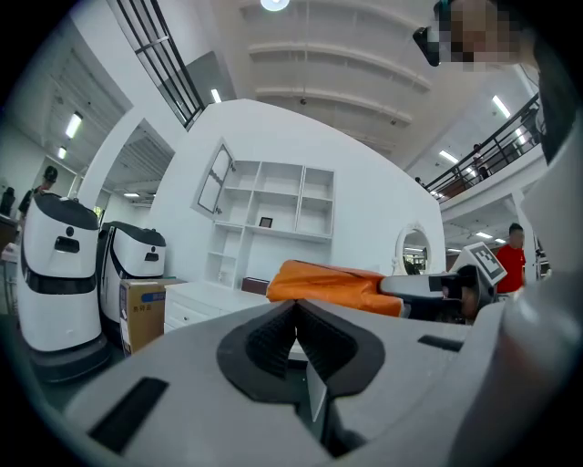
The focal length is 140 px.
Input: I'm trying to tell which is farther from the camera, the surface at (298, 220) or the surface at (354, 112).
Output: the surface at (354, 112)
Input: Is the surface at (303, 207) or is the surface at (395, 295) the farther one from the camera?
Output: the surface at (303, 207)
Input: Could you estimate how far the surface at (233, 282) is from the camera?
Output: roughly 0.97 m
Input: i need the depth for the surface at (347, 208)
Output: roughly 1.36 m
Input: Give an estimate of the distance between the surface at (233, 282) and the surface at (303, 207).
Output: roughly 0.90 m
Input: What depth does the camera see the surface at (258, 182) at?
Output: roughly 1.22 m
